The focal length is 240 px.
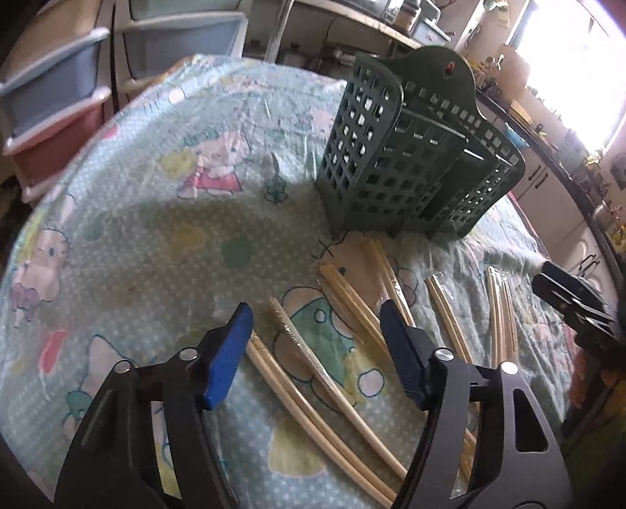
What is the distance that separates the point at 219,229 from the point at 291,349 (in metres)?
0.091

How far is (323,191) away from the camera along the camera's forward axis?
19.8 cm

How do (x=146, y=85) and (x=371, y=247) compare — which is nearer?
(x=371, y=247)

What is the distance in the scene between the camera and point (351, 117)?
0.148 meters

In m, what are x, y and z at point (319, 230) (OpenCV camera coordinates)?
(0.005, -0.015, 0.180)

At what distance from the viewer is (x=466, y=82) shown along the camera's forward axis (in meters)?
0.148

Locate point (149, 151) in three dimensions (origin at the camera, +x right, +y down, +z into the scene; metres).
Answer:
(-0.156, -0.094, 0.180)

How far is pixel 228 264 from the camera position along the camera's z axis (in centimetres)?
14.4

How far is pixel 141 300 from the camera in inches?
4.47

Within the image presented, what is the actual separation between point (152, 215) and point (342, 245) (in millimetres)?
143

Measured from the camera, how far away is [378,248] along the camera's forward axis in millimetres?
180

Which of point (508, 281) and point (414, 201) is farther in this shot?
point (508, 281)

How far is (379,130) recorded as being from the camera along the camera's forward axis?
0.389 ft

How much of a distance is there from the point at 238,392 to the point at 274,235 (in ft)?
0.337

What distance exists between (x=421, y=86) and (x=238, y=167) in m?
0.174

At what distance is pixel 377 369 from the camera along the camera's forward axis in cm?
13.2

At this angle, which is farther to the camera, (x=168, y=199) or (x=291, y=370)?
(x=168, y=199)
